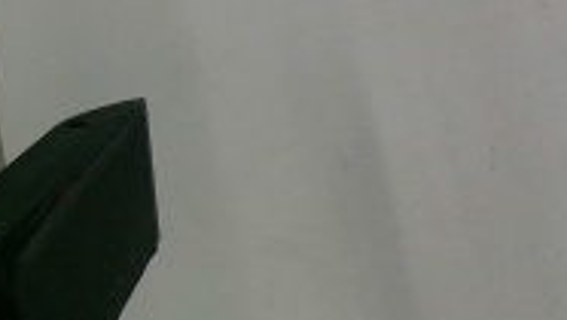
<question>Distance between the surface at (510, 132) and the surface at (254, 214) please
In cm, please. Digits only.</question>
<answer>9.3</answer>
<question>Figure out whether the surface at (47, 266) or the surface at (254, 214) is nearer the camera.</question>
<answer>surface at (47, 266)</answer>
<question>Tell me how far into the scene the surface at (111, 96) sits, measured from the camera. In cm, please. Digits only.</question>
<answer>24.0</answer>
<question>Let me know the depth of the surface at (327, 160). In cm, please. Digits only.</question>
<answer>22.9</answer>
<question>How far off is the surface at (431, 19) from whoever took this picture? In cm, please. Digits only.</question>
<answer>23.1</answer>
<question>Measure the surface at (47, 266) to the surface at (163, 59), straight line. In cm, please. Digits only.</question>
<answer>17.4</answer>
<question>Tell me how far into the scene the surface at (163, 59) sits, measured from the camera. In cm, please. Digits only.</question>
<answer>23.9</answer>
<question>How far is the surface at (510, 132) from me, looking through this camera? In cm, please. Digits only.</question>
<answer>22.4</answer>
